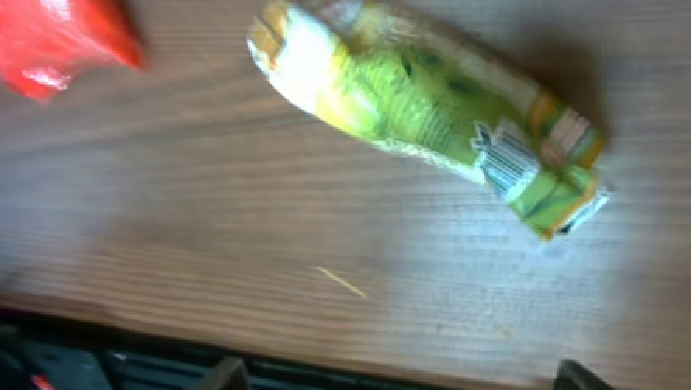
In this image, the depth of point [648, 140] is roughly 196mm.
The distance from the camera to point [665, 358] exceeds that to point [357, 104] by 68mm.
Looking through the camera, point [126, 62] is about 255mm away.
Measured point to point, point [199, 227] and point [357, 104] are 178mm apart.
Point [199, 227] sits 317mm from the camera.
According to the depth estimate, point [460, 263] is 260mm from the camera.
